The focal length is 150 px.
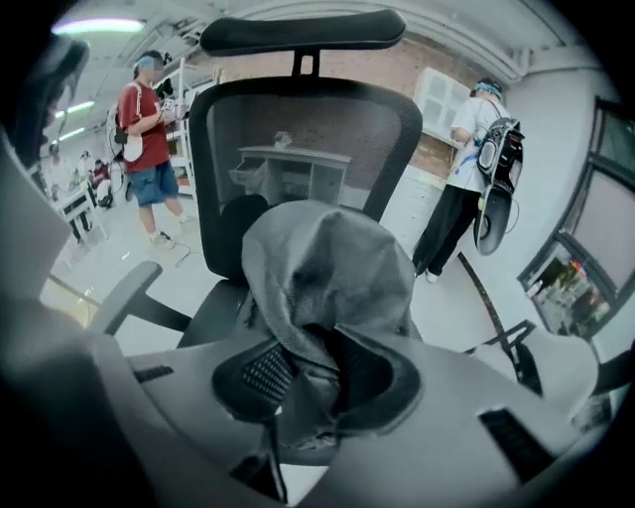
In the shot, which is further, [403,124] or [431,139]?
[431,139]

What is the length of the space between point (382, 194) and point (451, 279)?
1666mm

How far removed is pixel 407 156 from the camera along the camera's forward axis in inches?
9.54

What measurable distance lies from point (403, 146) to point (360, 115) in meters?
0.105

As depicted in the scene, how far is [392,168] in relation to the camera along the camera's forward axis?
0.867 ft

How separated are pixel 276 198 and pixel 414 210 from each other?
53.75 inches

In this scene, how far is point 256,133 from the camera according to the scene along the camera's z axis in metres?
0.256

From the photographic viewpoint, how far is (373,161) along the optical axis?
27.2 cm

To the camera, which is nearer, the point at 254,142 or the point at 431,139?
the point at 254,142

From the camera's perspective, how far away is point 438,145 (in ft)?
3.974

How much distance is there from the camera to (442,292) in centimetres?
112.6

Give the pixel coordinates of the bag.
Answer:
(326, 267)

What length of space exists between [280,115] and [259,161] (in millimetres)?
107

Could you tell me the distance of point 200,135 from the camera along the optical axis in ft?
0.807

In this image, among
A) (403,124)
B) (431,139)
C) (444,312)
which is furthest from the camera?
(431,139)

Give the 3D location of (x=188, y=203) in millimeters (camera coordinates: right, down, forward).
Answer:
(-1882, -689, 1724)

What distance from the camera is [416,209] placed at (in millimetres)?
1208

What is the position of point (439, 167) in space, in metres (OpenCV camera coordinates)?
(1.446, -1.003, 1.355)
